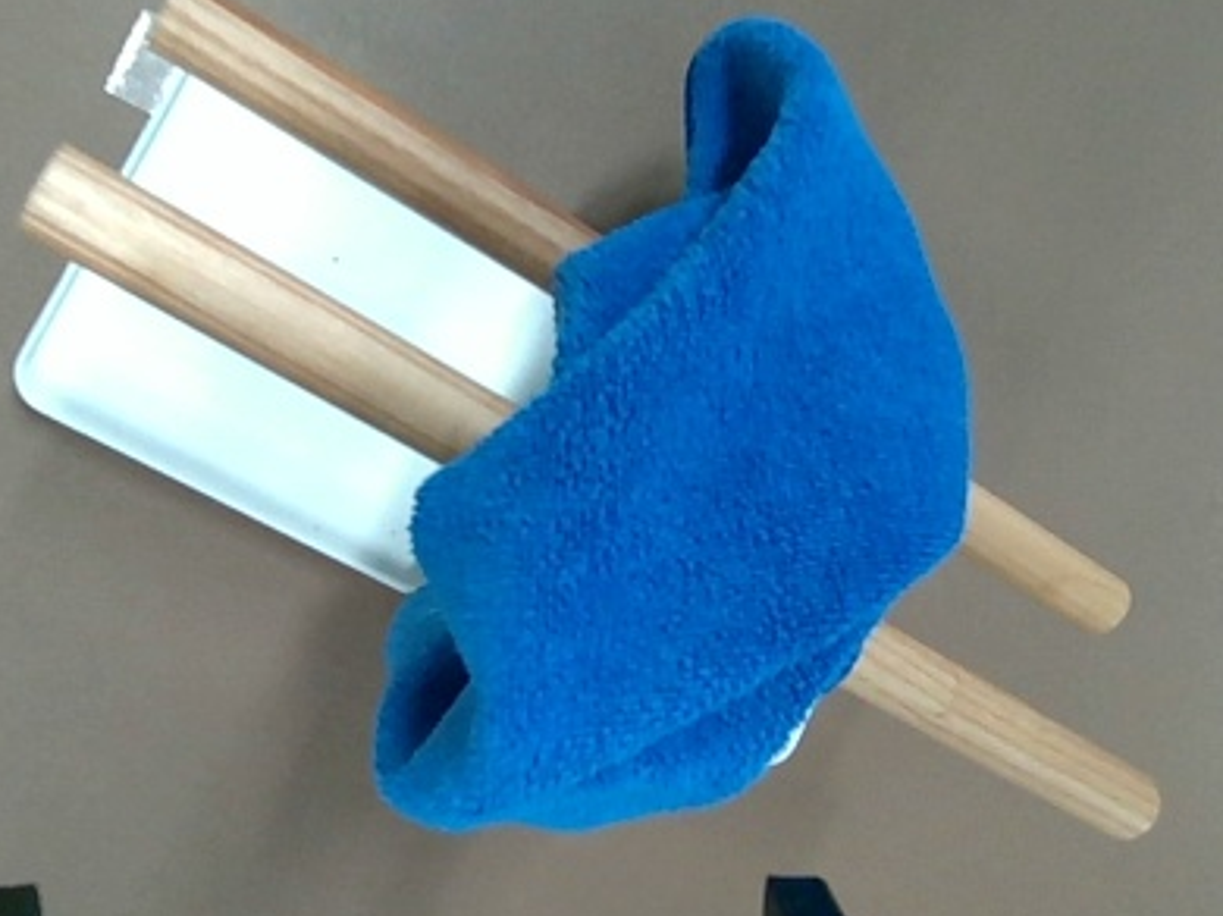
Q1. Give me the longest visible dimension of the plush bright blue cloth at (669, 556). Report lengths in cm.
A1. The physical length of the plush bright blue cloth at (669, 556) comes to roughly 12.8 centimetres.

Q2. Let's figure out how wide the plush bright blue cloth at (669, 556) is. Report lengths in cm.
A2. For the plush bright blue cloth at (669, 556), the width is 6.1 centimetres.

